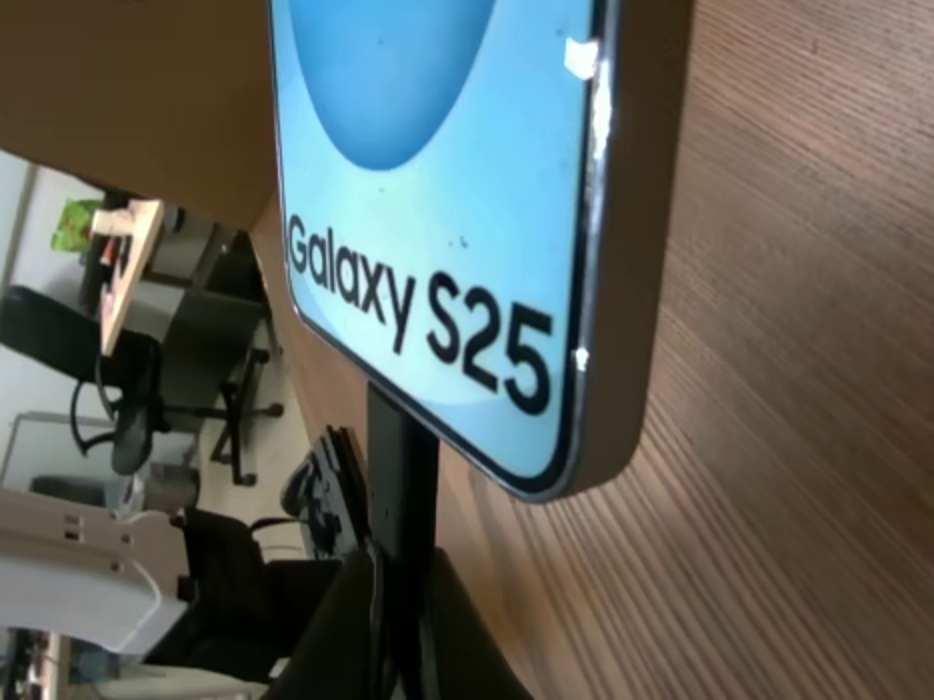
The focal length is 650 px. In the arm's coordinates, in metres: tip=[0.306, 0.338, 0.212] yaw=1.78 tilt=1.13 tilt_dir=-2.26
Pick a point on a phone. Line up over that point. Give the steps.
Phone: pixel (479, 93)
Going straight down, the gripper lands at: (921, 578)
Offset right in the image ≈ 0.050 m (measured parallel to the ground, though from here the point appears left of the landing spot)
Offset up in the image ≈ 0.037 m
Image right, in the arm's axes = (cos(yaw), sin(yaw)) = (cos(1.78), sin(1.78)) = (-0.208, 0.978)
Image up, in the arm's axes = (-sin(yaw), cos(yaw)) = (-0.978, -0.208)
Move = offset right × image right + offset up × image up = 0.050 × (-0.208, 0.978) + 0.037 × (-0.978, -0.208) = (-0.047, 0.041) m
New position = tip + move = (0.306, 0.338) + (-0.047, 0.041) = (0.259, 0.379) m
Length of the move = √((-0.047)² + 0.041²) = 0.062 m
Lined up already (within 0.02 m)? 0.062 ≥ 0.02, so no
